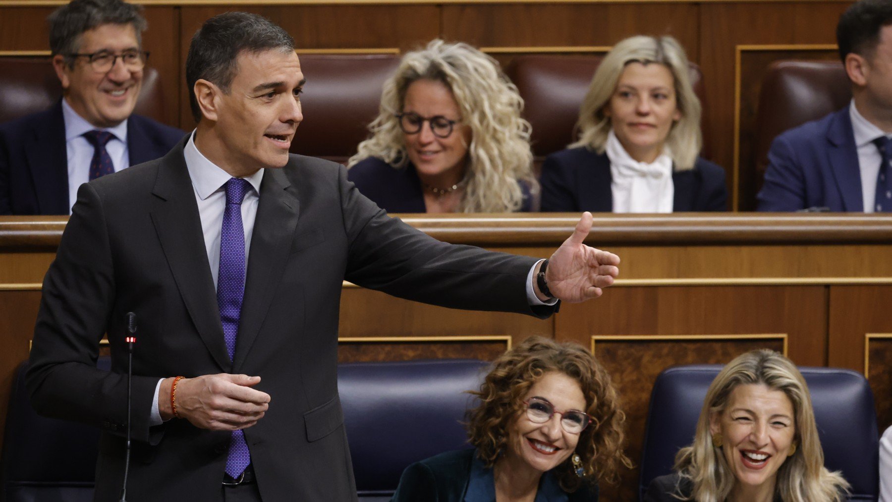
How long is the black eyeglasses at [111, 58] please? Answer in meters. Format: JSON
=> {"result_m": 0.14}
